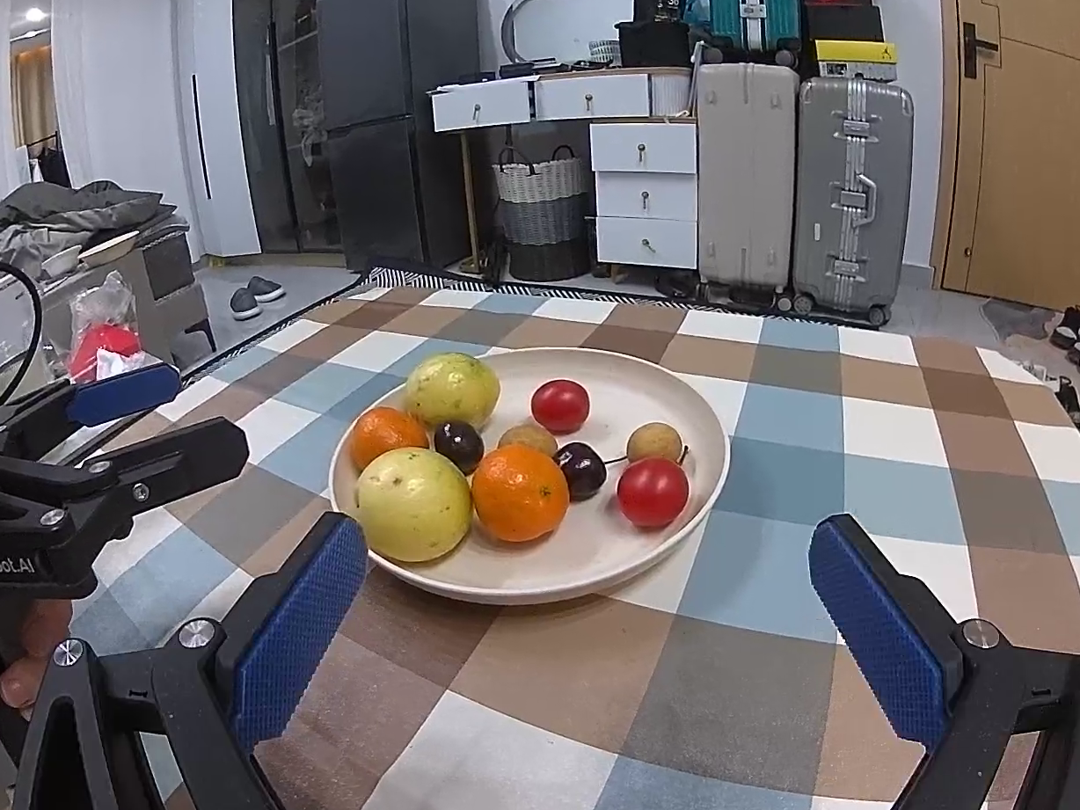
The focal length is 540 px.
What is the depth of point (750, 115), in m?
1.396
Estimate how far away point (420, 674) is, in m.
0.171
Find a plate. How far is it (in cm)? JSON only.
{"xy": [594, 550], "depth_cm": 22.4}
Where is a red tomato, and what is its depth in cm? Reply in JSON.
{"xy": [653, 490], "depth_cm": 22.2}
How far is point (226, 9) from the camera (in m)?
1.990
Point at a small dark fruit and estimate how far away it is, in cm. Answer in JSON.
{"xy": [585, 470], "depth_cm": 24.3}
